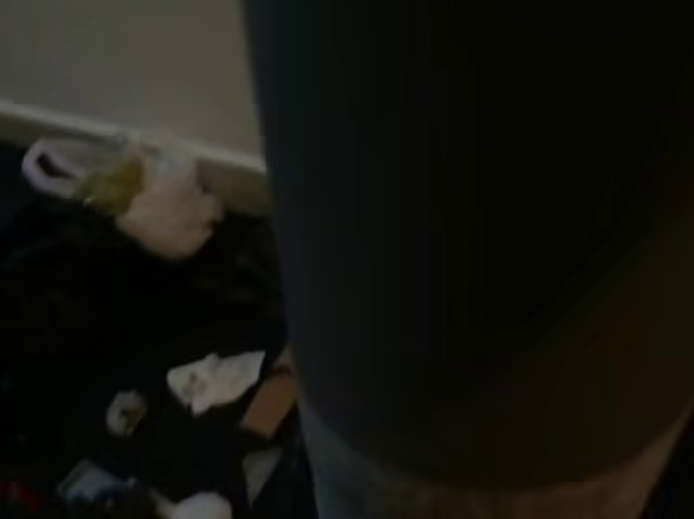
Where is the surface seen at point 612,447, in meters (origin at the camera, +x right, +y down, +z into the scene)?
(0.019, 0.014, 0.056)

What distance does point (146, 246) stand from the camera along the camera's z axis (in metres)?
0.91

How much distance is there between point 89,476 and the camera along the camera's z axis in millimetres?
786

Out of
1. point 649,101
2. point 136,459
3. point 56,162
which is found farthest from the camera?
point 56,162

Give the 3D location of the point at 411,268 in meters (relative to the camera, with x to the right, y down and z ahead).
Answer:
(0.004, 0.001, 0.048)

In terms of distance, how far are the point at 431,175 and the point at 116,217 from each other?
0.90m

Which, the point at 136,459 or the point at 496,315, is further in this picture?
the point at 136,459

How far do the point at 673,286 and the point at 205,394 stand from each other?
0.81m

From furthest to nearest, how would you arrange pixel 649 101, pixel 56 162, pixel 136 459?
pixel 56 162 > pixel 136 459 > pixel 649 101

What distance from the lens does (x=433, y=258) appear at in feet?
0.15

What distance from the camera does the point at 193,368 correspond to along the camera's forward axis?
85.2 centimetres

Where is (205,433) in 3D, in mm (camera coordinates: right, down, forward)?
(-143, 177, 810)

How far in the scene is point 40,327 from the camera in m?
0.84

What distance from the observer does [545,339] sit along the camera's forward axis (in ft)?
0.16

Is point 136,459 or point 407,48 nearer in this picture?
point 407,48

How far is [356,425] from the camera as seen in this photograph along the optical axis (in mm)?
59

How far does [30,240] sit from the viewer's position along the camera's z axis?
2.770ft

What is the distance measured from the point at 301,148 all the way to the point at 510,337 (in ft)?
0.06

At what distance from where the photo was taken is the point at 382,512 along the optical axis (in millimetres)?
60
